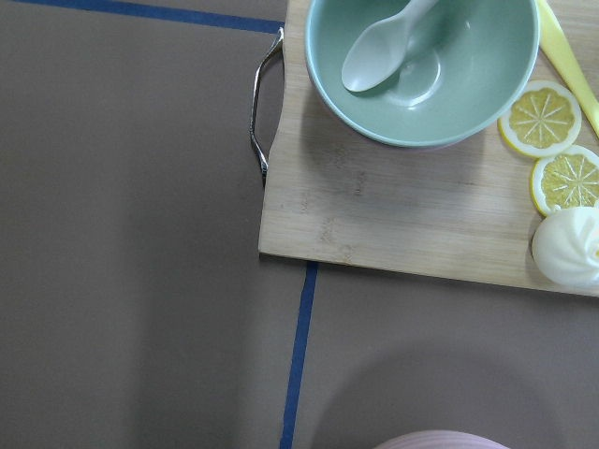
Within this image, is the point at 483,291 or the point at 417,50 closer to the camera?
the point at 417,50

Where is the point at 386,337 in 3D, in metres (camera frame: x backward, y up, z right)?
(-0.341, -0.090, 0.067)

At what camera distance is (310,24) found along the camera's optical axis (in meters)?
0.27

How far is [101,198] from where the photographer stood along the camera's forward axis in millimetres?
347

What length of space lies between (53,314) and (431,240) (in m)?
0.31

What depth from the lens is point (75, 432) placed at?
0.35 m

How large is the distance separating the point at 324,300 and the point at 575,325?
19.6 cm

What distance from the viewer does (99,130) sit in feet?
1.14

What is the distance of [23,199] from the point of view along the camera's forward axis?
1.146 ft

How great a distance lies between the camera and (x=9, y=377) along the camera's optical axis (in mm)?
351

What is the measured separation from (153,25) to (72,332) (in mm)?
255

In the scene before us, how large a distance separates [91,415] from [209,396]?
9.8 cm

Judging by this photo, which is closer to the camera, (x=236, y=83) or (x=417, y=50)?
(x=417, y=50)

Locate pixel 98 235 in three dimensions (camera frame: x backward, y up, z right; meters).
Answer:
(-0.347, -0.010, -0.162)

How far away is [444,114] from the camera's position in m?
0.29

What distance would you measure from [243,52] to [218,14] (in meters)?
0.04

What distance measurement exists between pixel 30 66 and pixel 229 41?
0.536ft

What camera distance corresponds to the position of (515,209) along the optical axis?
33.0cm

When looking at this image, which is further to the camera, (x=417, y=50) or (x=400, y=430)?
(x=400, y=430)

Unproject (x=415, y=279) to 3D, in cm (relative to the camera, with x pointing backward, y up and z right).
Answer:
(-33.9, -4.4, 9.0)

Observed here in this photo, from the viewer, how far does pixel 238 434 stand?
34.5 centimetres
